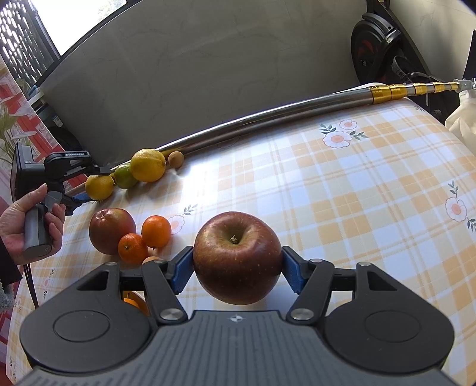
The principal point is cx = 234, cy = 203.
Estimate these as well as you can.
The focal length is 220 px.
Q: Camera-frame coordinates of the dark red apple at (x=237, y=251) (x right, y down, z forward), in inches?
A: (0.0, 1.1, 4.5)
